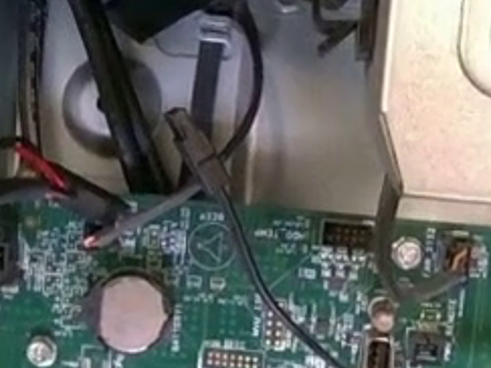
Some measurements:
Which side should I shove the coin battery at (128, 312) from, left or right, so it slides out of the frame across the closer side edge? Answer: right
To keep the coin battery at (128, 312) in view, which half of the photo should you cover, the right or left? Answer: right
